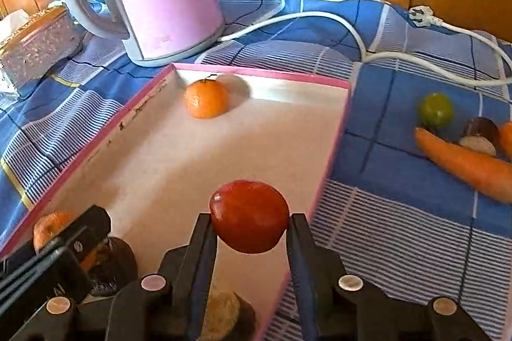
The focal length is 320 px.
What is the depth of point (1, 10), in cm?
107.0
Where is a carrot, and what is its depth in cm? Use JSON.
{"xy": [472, 165], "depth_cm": 19.4}
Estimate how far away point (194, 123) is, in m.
0.290
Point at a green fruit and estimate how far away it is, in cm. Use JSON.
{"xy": [437, 110], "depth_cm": 23.6}
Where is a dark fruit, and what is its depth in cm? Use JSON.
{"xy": [481, 135], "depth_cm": 20.0}
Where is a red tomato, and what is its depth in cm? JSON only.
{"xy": [250, 216], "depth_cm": 11.1}
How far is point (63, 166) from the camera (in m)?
0.274
